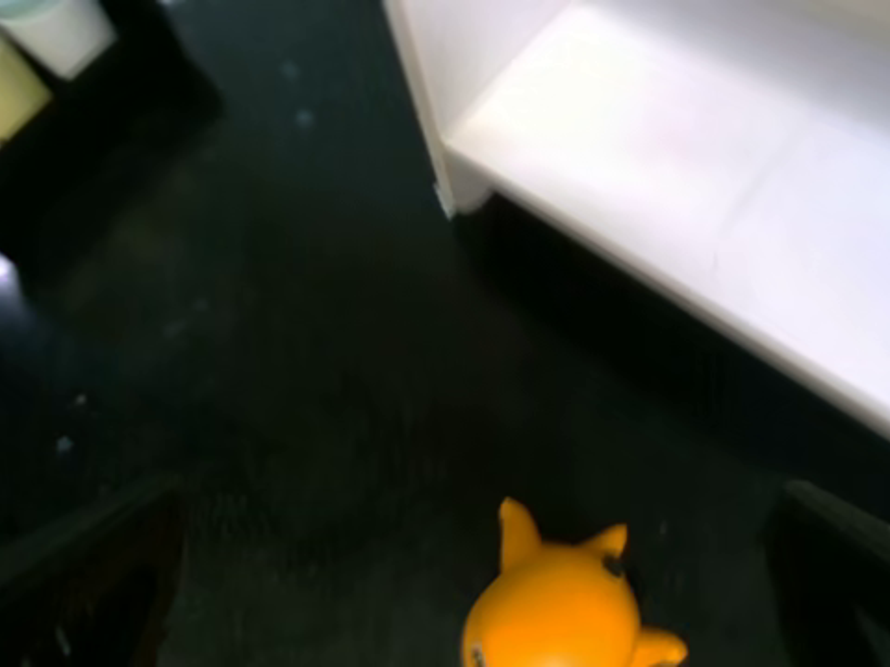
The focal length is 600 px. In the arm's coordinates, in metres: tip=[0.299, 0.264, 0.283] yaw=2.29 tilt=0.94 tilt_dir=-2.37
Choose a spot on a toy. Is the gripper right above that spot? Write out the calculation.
Toy: at (553, 617)
Spot straight below the gripper: (496, 620)
Offset right in the picture ~ 0.026 m
Offset up in the picture ~ -0.001 m
Picture right, in the arm's axes = (cos(yaw), sin(yaw)) = (cos(2.29), sin(2.29)) = (-0.659, 0.752)
Picture up, in the arm's axes = (-sin(yaw), cos(yaw)) = (-0.752, -0.659)
Move = offset right * picture right + offset up * picture up = 0.026 * (-0.659, 0.752) + (-0.001) * (-0.752, -0.659) = (-0.016, 0.020) m
Target = tip + move = (0.299, 0.264) + (-0.016, 0.020) = (0.283, 0.284) m
Distance to move = sqrt((-0.016)**2 + 0.020**2) = 0.026 m
Lined up (within 0.02 m)? 0.026 >= 0.02, so no
